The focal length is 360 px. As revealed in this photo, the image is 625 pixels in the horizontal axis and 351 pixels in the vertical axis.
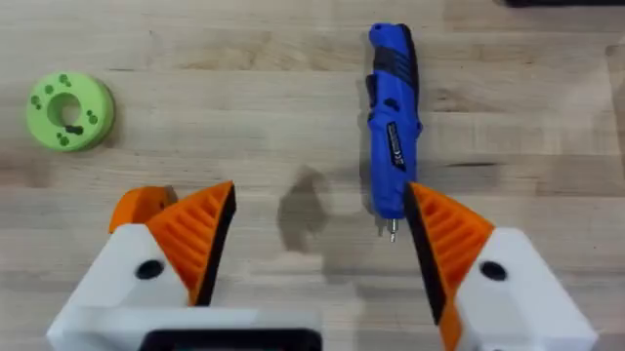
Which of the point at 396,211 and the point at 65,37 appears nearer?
the point at 396,211

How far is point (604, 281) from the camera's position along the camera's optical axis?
1.254 ft

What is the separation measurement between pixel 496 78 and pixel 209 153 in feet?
1.088

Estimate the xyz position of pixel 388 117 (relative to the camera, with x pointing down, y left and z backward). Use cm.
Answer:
(-5.4, -7.2, -35.9)

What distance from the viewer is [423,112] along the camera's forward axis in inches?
15.67

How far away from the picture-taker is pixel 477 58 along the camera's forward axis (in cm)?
40.0

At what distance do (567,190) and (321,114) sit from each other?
282 mm

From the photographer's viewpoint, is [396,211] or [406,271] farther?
[406,271]

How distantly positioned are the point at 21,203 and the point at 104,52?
19.6cm

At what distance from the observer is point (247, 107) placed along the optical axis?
40.4 centimetres

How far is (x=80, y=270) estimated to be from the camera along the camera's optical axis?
15.66 inches

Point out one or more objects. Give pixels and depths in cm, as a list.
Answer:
- blue screwdriver (393, 127): 35.6 cm

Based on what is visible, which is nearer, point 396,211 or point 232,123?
point 396,211

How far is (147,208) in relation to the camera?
340 mm

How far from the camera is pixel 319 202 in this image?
1.298 ft

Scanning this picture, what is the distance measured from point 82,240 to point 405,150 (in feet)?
1.204

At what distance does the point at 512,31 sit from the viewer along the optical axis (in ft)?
1.314

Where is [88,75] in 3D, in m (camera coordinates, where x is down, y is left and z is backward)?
(-0.105, 0.251, -0.393)
